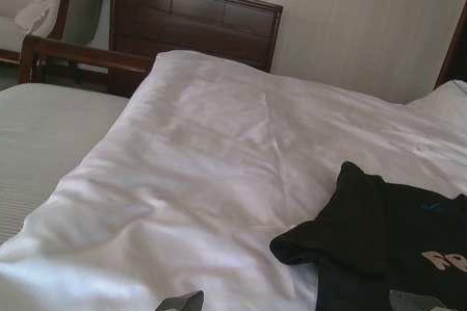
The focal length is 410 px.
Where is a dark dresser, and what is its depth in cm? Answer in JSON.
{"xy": [161, 13], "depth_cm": 275.1}
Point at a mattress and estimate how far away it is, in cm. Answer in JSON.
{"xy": [8, 147], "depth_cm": 92.8}
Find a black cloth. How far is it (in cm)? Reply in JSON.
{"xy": [383, 236], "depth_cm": 47.3}
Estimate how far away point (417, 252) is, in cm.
53.2
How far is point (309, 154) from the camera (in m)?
0.785
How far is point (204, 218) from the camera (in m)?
0.474
